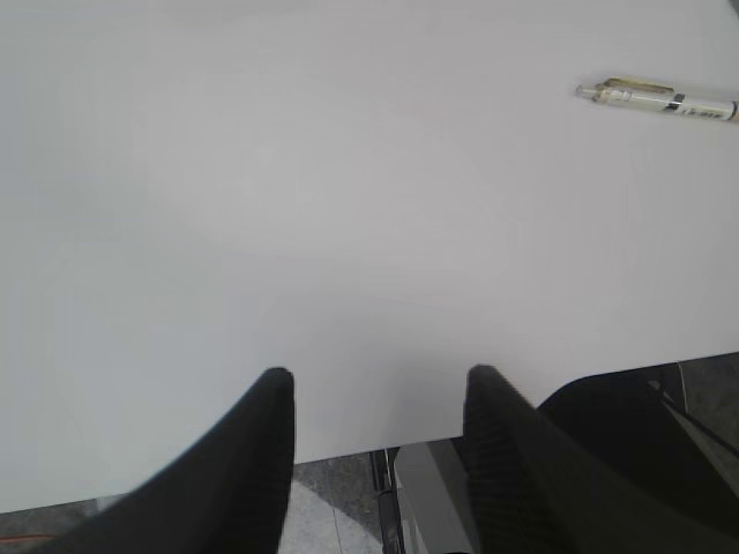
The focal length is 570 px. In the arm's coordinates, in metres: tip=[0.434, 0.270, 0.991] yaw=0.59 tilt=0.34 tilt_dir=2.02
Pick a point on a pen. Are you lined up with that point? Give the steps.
Pen: pixel (625, 92)
Going straight down, the gripper lands at: (357, 299)
Gap right in the image ≈ 0.158 m
Gap up in the image ≈ 0.126 m
Image right, in the arm's axes = (cos(yaw), sin(yaw)) = (cos(0.59), sin(0.59)) = (0.831, 0.556)
Image up, in the arm's axes = (-sin(yaw), cos(yaw)) = (-0.556, 0.831)
Move = gap right × image right + gap up × image up = 0.158 × (0.831, 0.556) + 0.126 × (-0.556, 0.831) = (0.061, 0.193) m
New position = tip + move = (0.434, 0.270) + (0.061, 0.193) = (0.495, 0.463) m
Length of the move = √(0.061² + 0.193²) = 0.202 m
Lined up (within 0.02 m)? 0.202 ≥ 0.02, so no
